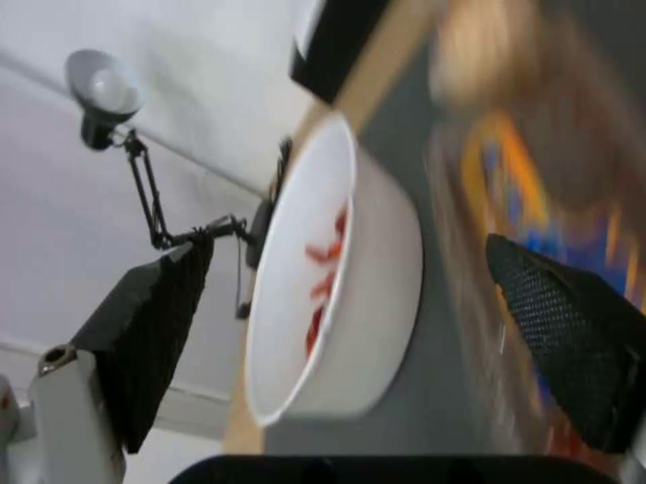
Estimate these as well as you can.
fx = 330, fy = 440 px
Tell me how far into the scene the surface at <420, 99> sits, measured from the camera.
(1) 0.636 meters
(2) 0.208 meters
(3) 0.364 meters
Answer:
3
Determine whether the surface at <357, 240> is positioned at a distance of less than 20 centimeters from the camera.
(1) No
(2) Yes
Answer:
1
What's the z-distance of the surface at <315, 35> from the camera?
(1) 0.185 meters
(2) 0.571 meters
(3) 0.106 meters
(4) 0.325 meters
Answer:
2
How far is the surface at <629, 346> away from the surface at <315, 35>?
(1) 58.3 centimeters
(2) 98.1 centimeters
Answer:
1
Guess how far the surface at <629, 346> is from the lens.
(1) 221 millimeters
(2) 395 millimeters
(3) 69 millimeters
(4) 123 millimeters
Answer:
3
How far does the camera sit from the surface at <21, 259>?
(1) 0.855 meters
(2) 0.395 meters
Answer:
1
